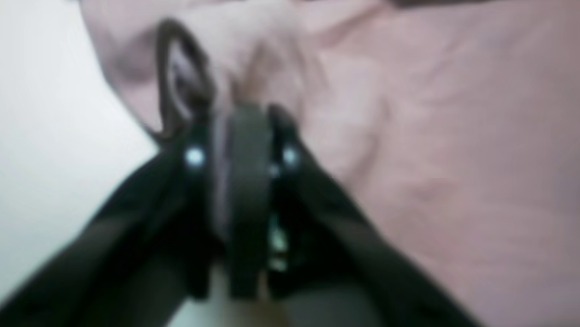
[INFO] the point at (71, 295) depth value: 62 millimetres
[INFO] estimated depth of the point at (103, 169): 247 millimetres
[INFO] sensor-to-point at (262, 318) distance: 248 millimetres
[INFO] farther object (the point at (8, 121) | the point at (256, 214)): the point at (8, 121)
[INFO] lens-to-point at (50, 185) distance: 240 millimetres
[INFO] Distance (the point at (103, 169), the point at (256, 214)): 178 millimetres
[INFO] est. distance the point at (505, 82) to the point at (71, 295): 258 millimetres
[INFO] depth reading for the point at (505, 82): 266 millimetres
